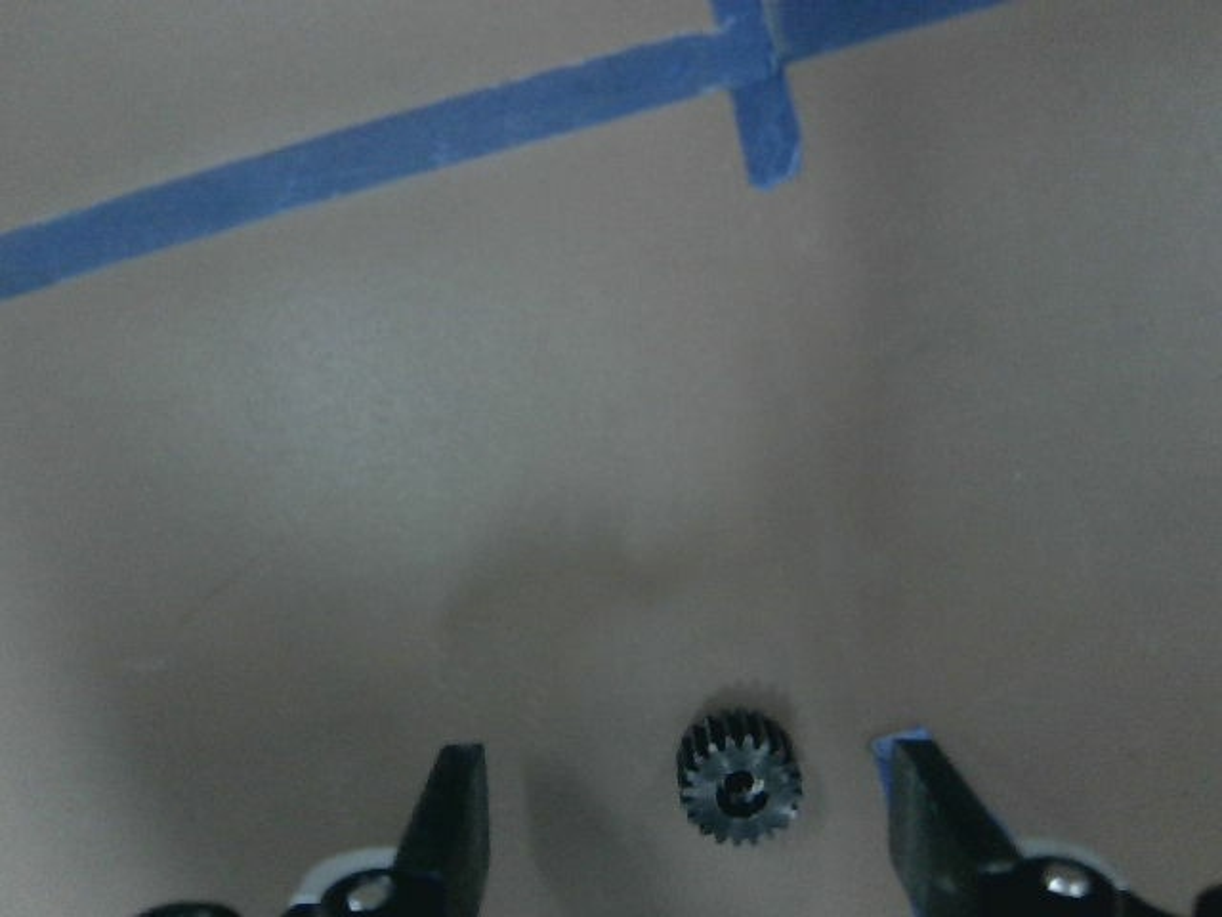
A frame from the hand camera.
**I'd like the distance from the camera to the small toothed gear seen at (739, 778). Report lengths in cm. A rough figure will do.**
Around 16 cm.

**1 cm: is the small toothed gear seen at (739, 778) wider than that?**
Yep

